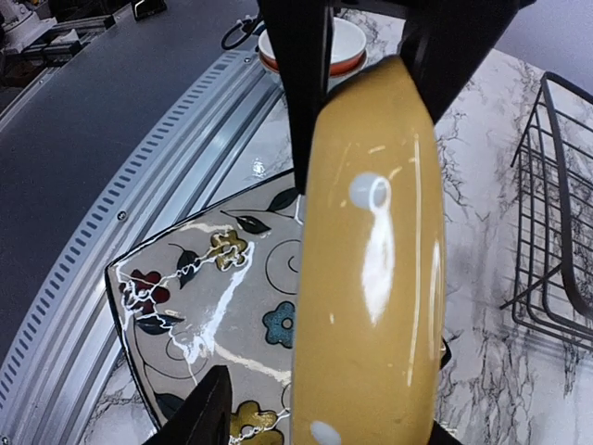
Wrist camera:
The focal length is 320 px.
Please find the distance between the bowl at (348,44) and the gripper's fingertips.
The Euclidean distance from the gripper fingertips to the bowl at (348,44) is 12.9 in.
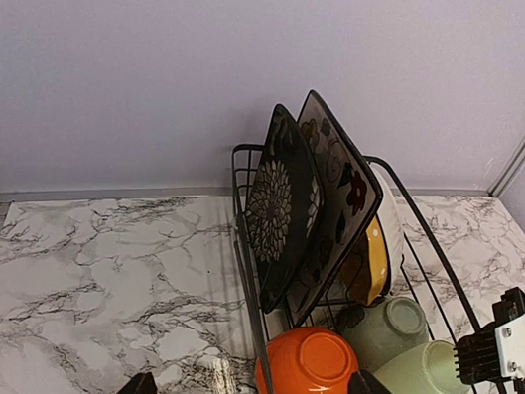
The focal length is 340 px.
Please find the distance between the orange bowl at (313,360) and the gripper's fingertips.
The Euclidean distance from the gripper fingertips to the orange bowl at (313,360) is 9.2 in.
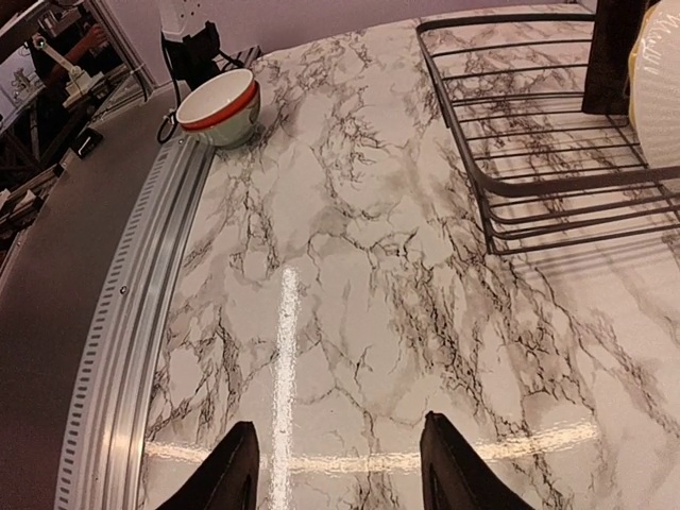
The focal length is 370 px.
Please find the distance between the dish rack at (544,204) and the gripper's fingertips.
The Euclidean distance from the gripper fingertips to the dish rack at (544,204) is 11.4 in.
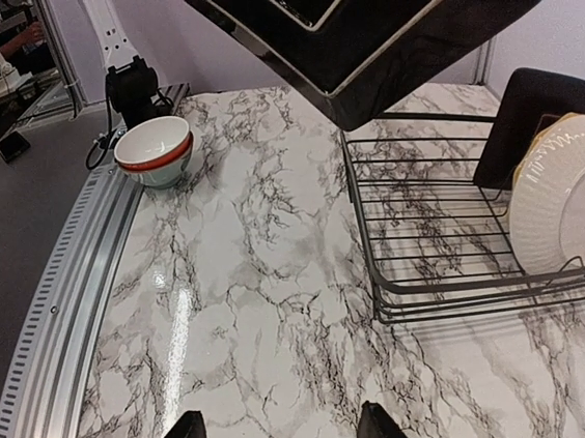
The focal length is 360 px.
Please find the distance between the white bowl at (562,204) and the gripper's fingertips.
The Euclidean distance from the gripper fingertips to the white bowl at (562,204) is 13.5 in.
